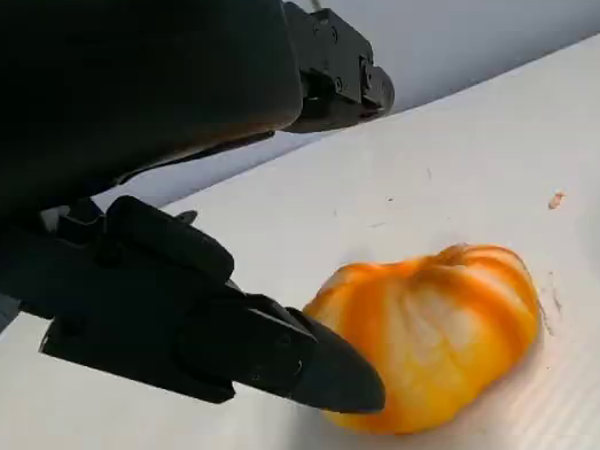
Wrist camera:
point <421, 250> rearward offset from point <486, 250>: 74 mm
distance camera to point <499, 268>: 182 mm
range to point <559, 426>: 150 mm
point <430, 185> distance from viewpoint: 323 mm
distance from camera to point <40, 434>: 301 mm
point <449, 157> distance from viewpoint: 344 mm
